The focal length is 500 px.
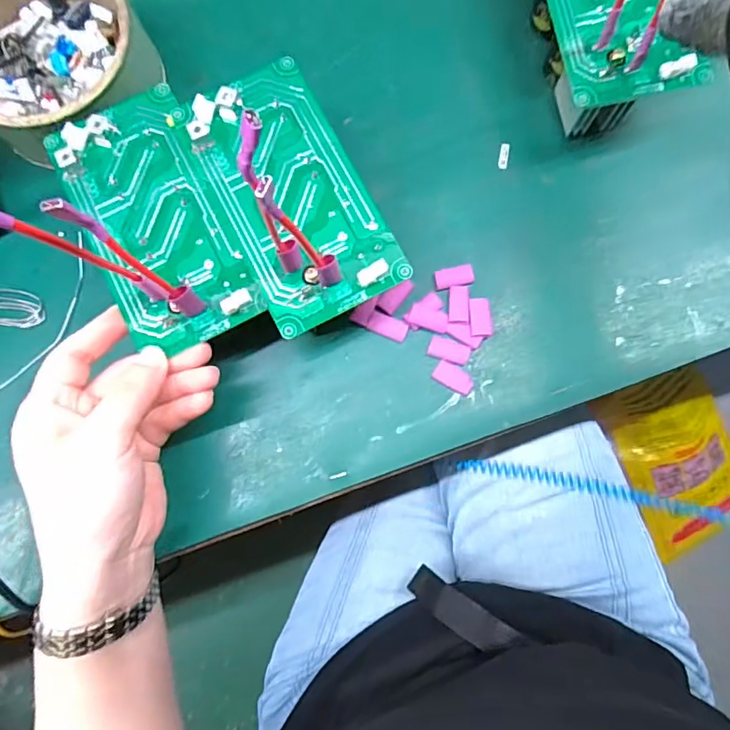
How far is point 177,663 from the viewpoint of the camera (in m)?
0.937

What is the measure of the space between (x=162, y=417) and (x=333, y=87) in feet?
0.835

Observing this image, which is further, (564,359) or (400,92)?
(400,92)

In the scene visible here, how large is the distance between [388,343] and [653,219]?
189 mm

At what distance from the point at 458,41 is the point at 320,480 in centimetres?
31.9

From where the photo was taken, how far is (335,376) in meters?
0.320

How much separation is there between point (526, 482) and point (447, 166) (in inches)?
10.57

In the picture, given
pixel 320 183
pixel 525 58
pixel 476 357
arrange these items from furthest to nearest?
pixel 525 58 > pixel 476 357 > pixel 320 183

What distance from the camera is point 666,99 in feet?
1.088

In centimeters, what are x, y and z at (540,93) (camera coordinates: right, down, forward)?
(12.0, -18.6, 34.5)

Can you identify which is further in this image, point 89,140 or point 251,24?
point 251,24

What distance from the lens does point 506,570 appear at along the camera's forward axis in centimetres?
44.3

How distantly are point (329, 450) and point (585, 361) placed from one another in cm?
16.9

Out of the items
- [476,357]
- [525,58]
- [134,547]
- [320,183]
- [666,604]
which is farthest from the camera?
[666,604]

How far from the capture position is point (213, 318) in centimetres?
27.5

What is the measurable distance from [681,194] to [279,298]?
267 mm

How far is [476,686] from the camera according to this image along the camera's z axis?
0.867ft

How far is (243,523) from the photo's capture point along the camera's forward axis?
0.306 m

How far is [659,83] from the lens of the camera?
287mm

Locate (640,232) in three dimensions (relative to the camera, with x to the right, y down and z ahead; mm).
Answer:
(178, -85, 326)

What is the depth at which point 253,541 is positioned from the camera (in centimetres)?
100.8

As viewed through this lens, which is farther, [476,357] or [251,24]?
[251,24]

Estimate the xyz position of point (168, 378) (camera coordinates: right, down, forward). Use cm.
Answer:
(-10.6, 0.7, 27.1)
